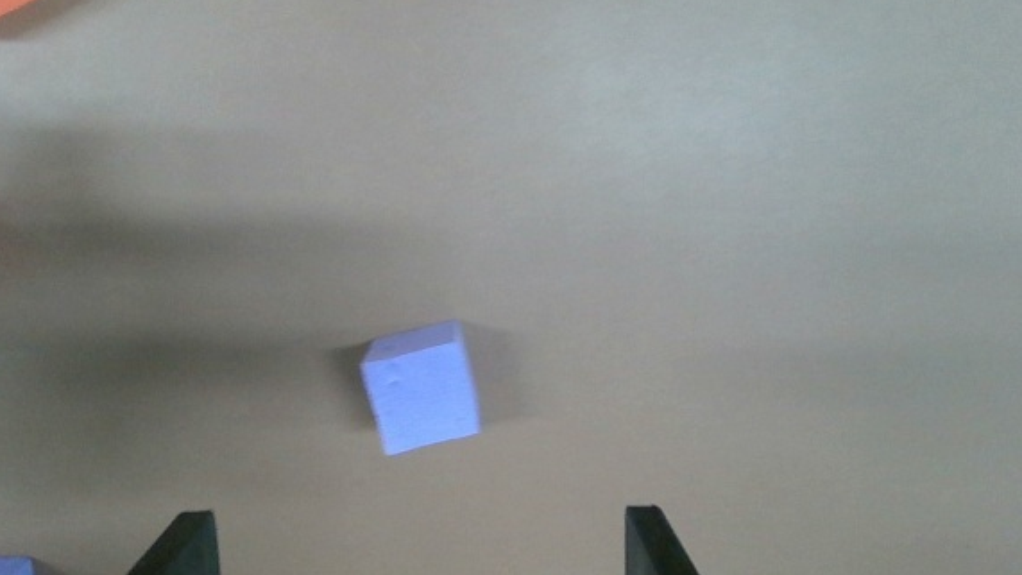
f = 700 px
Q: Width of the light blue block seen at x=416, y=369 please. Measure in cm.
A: 6.3
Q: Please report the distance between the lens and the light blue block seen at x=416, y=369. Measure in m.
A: 0.415
